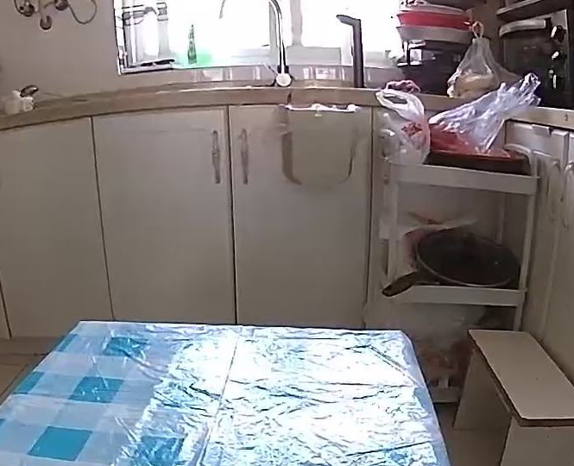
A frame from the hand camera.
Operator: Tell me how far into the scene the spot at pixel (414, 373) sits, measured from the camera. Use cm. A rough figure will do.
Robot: It's 63cm away.
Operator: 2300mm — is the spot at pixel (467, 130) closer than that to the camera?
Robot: yes
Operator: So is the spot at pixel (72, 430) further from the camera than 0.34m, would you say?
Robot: yes
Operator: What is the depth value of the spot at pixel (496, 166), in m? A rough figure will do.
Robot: I'd estimate 1.13m.
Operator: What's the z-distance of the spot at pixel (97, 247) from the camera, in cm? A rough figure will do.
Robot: That's 142cm.
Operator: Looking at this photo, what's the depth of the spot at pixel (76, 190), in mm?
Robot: 1381mm, roughly.
